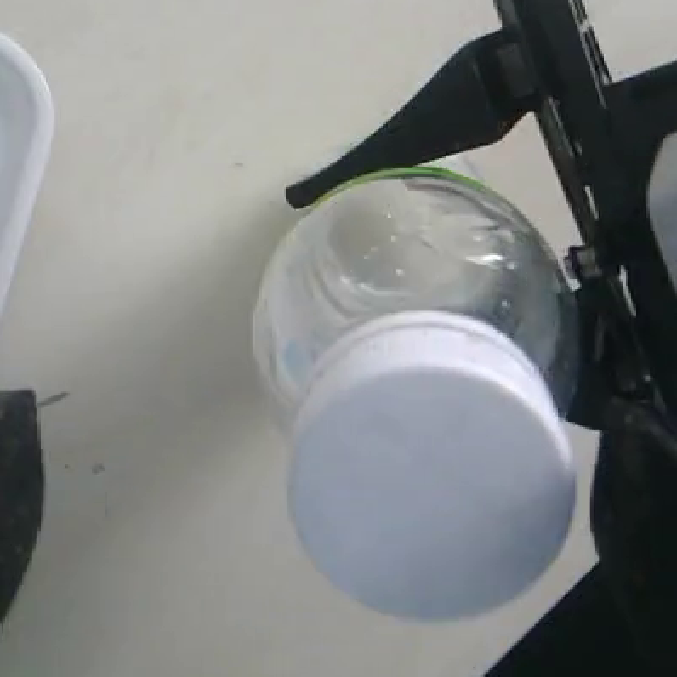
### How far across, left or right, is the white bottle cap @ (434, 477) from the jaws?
About 1.5cm right.

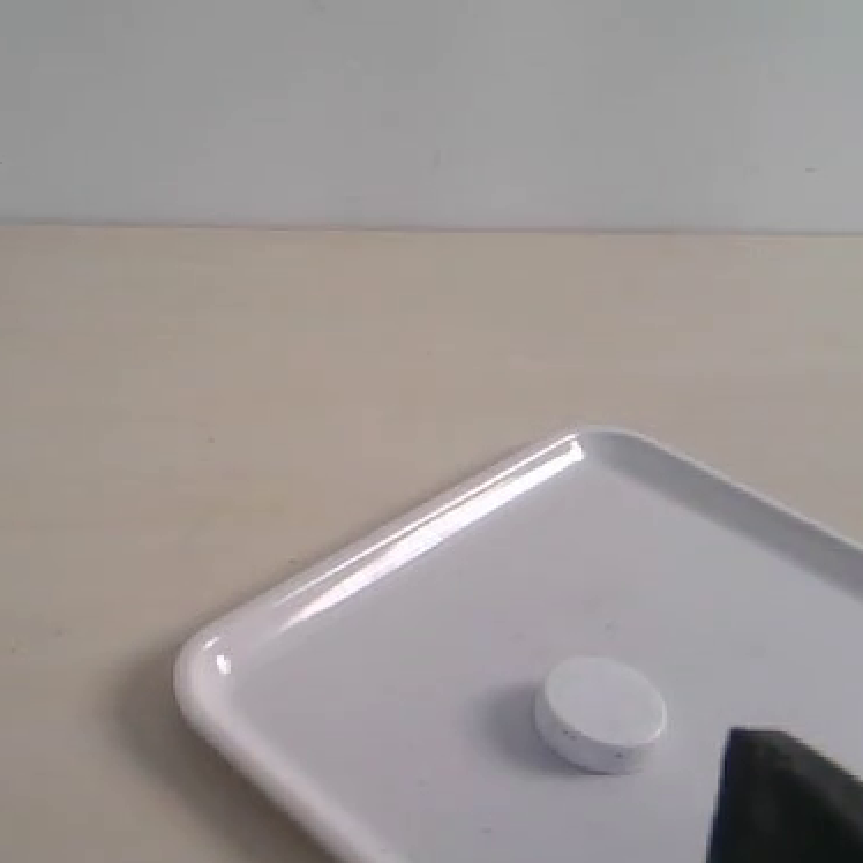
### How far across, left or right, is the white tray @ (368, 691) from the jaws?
About 1.4cm right.

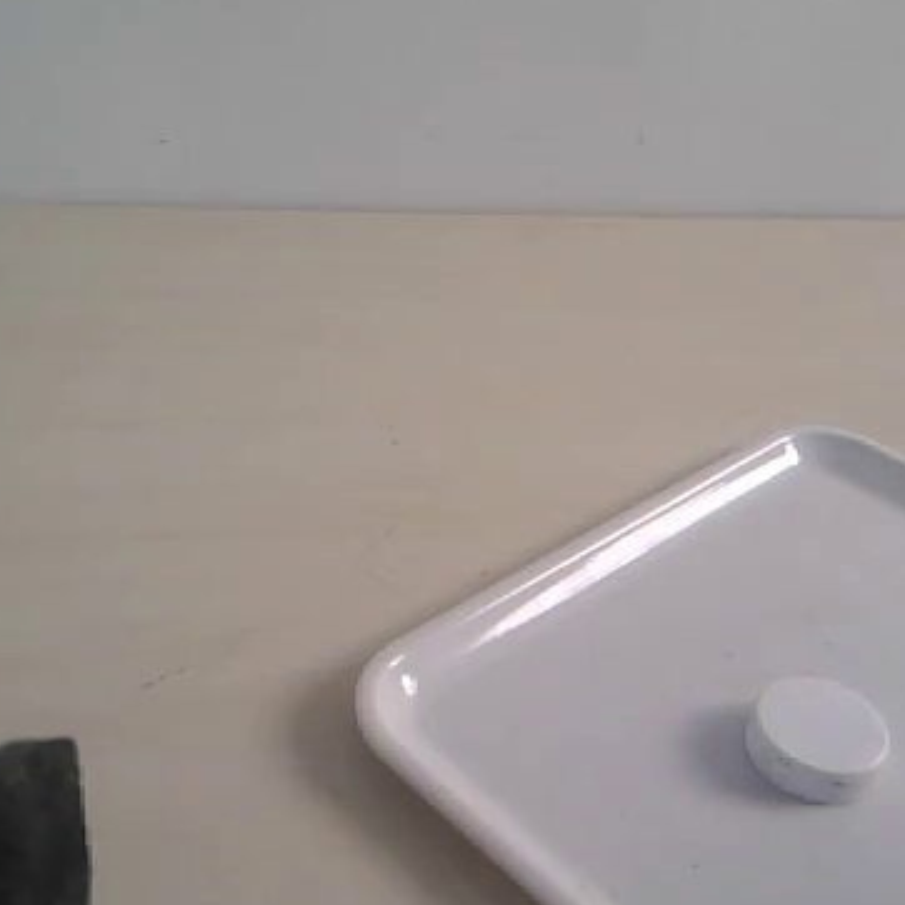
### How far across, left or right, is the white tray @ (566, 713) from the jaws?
About 1.4cm right.

